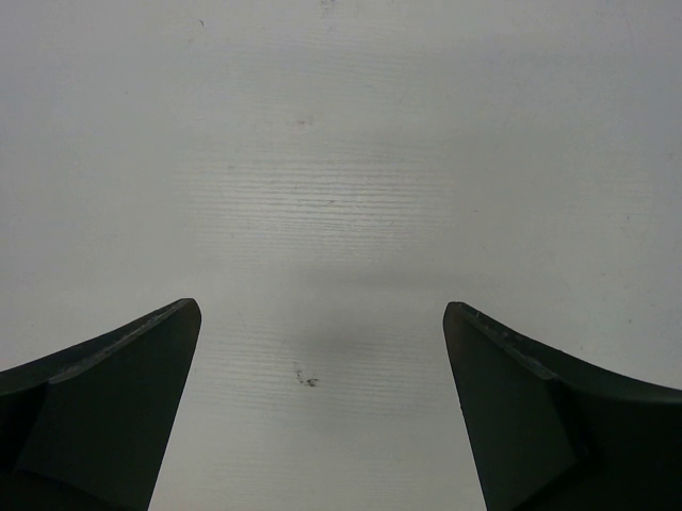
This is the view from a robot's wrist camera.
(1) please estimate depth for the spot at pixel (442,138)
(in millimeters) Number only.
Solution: 293
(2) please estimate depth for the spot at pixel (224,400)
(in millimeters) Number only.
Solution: 299
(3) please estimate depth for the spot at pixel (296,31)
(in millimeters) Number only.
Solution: 293
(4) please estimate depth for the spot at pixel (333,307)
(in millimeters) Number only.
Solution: 297
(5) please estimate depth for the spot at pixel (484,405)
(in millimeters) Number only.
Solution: 111
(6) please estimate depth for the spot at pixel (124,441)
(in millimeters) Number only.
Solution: 97
